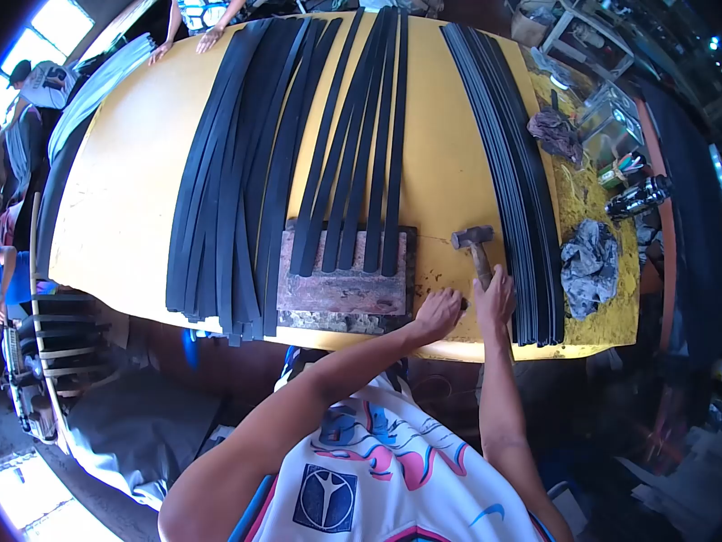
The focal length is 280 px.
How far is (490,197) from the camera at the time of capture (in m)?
0.63

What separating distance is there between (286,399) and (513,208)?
2.128 ft

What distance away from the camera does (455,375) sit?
4.412 feet

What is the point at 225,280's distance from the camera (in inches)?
23.52

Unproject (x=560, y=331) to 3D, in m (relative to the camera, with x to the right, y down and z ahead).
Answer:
(0.510, 0.149, 0.564)

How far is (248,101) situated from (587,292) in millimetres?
1075

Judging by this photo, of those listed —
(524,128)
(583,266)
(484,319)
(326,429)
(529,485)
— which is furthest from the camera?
(524,128)

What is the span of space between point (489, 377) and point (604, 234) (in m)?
0.56

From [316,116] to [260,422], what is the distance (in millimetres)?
720

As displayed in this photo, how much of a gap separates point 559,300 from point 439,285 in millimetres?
335

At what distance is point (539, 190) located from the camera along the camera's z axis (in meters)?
0.61

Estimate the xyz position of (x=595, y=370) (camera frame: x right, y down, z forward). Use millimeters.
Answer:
(1450, 586, 1167)

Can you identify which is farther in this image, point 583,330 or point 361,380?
point 583,330

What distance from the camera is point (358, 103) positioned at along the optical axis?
0.67 m

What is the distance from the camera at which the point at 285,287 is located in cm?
59.0

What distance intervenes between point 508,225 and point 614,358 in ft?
4.65

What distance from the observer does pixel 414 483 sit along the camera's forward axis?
222mm

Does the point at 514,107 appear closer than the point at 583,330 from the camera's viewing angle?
No

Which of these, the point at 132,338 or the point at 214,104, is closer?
the point at 214,104

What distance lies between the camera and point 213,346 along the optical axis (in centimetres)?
137.3

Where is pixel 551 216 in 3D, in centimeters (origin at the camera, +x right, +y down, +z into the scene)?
(51.5, -15.5, 61.6)

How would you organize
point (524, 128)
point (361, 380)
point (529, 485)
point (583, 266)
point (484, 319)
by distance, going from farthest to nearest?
point (524, 128)
point (583, 266)
point (484, 319)
point (361, 380)
point (529, 485)

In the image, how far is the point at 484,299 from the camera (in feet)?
1.72
